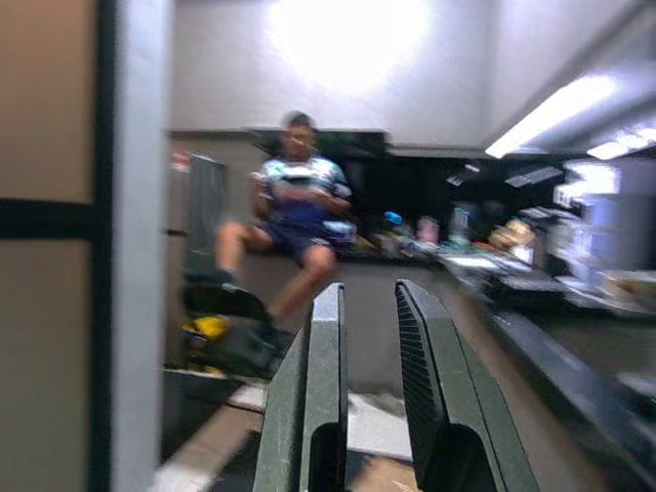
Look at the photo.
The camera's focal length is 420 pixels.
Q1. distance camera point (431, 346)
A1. 8.2 cm

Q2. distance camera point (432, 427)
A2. 7.3 cm

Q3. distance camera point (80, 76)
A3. 94.4 cm

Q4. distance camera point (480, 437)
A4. 6.6 cm

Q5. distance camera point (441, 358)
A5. 8.0 cm

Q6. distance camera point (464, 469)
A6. 7.0 cm

